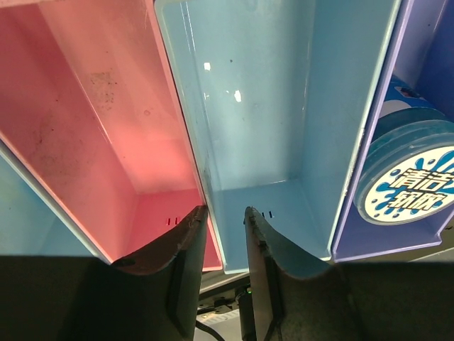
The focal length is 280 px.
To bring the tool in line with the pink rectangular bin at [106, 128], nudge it left.
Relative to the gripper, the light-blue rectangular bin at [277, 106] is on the right.
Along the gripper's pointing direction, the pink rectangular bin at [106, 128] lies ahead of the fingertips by 6.4 cm.
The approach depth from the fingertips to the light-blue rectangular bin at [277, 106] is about 7.7 cm.
